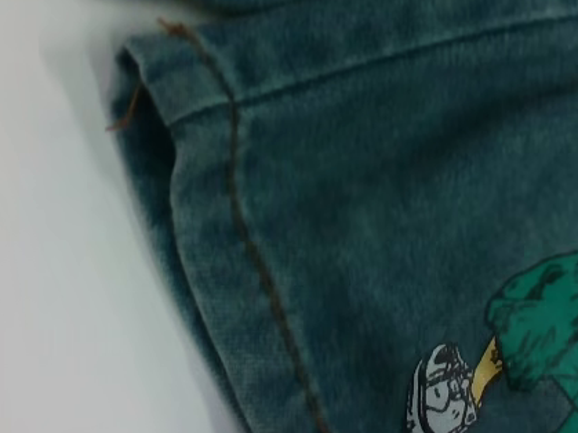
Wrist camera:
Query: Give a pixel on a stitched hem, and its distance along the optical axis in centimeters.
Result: (236, 235), 17.8 cm
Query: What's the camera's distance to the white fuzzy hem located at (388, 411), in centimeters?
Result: Not found.
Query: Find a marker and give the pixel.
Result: Not in the image.
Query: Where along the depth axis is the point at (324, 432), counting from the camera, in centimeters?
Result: 17.8
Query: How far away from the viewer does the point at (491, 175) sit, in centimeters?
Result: 20.9
